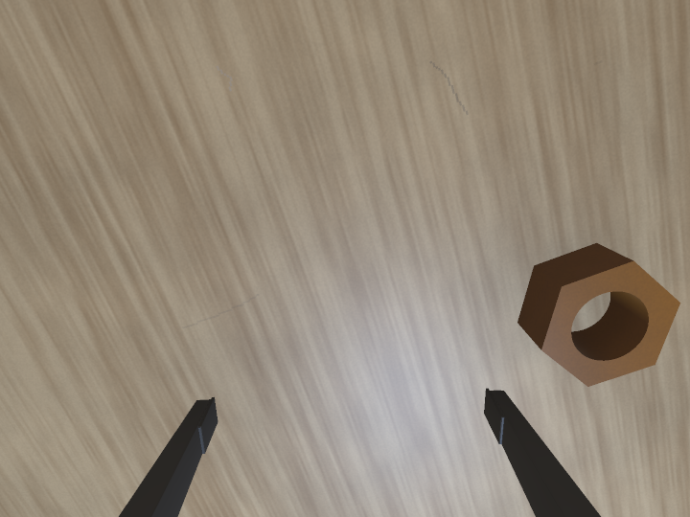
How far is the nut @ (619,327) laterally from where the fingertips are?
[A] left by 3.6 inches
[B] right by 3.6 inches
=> [B] right by 3.6 inches
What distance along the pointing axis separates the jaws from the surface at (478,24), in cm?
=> 1.0 centimetres
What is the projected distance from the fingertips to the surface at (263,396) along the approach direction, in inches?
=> 0.4 inches
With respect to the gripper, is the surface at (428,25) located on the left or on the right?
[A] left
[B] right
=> [B] right
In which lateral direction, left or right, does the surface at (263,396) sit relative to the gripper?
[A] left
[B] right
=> [A] left
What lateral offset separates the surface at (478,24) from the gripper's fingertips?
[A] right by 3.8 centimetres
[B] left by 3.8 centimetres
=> [A] right by 3.8 centimetres
